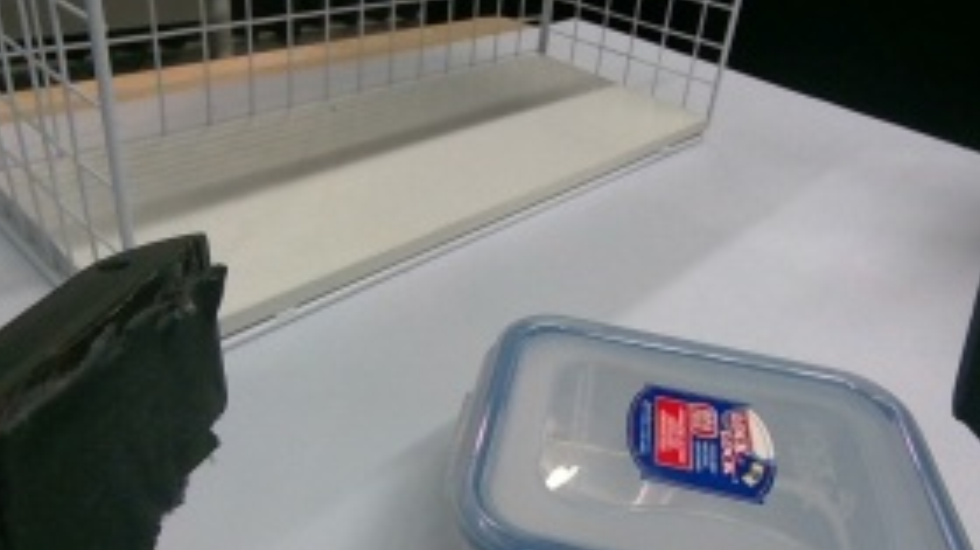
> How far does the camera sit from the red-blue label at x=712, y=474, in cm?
~18.8 centimetres
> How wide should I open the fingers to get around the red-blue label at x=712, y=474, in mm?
~37 millimetres
